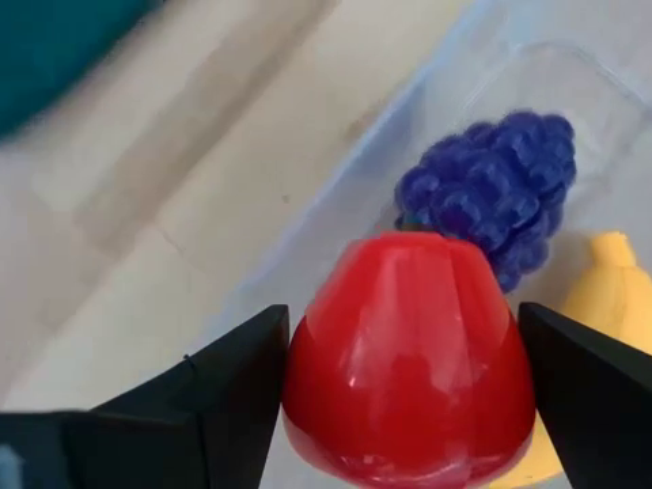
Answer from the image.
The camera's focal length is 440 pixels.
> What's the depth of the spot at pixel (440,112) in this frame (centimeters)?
16 centimeters, roughly.
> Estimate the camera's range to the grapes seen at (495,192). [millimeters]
Approximately 118 millimeters.
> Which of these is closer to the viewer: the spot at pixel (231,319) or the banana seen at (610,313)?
The banana seen at (610,313).
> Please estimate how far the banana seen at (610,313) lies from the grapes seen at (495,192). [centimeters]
Approximately 5 centimeters.
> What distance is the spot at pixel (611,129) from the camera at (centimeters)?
It's about 15 centimeters away.
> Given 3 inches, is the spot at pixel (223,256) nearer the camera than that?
no
